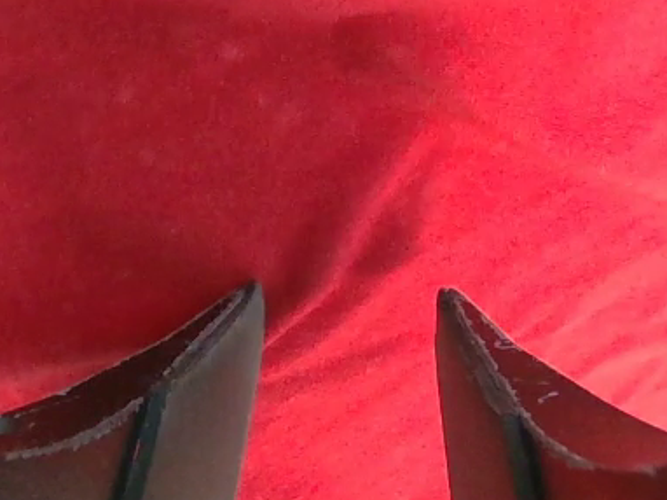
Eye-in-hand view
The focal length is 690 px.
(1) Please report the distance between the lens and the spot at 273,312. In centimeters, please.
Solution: 15.2 centimeters
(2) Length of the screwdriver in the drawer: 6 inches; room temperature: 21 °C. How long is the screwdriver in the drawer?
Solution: The screwdriver in the drawer is 6 inches long.
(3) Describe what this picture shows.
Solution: Two dark grey gripper fingers reach in over a wrinkled red cloth that fills the view, with part of it in shadow.
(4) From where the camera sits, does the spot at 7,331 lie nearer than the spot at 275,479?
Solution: Yes
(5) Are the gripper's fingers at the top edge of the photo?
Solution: No, they're at the bottom.
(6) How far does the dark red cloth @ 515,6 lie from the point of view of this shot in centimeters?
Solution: 13.4 centimeters
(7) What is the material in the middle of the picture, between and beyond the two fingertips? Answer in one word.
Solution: Cloth
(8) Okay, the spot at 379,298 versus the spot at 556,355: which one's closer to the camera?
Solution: The spot at 379,298
